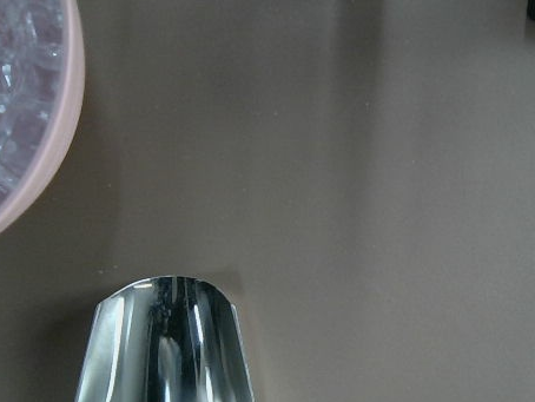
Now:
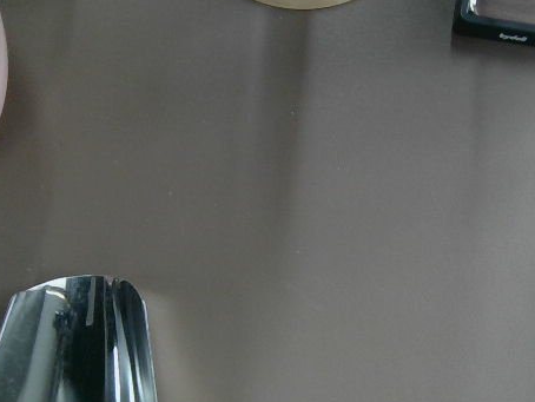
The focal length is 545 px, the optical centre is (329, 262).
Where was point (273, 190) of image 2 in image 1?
[349, 183]
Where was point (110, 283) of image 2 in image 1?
[190, 283]
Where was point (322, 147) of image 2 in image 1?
[397, 139]
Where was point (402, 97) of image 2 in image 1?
[476, 86]
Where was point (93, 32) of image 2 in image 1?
[156, 15]
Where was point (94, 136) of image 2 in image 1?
[163, 129]
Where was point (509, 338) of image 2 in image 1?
out of view
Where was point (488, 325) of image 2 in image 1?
out of view
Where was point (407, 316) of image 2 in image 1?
[480, 306]
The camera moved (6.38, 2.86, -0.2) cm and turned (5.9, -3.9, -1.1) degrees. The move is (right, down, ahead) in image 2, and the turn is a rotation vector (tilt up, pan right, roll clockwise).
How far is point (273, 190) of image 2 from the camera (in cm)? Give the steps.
Match in image 1: (349, 183)
Lens distortion: small
With the camera's turn undone = (349, 183) rotated by (-5.9, 3.9, 1.1) degrees = (387, 240)
Disparity in x = 387 - 273 = 114 px
Pixels from centre = 387 - 329 = 58 px
Depth = (focal length · move right - pixels from centre · move ahead) / disparity = (545 · 6.38 - 58 · (-0.2)) / 114 = (3477.1 - (-11.6)) / 114 = 3488.7 / 114 = 30.6 cm
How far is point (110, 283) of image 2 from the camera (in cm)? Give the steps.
Match in image 1: (190, 283)
Lens distortion: small
With the camera's turn undone = (190, 283) rotated by (-5.9, 3.9, 1.1) degrees = (227, 337)
Disparity in x = 227 - 110 = 117 px
Pixels from centre = 227 - 329 = -102 px
Depth = (focal length · move right - pixels from centre · move ahead) / disparity = (545 · 6.38 - (-102) · (-0.2)) / 117 = (3477.1 - 20.4) / 117 = 3456.7 / 117 = 29.5 cm
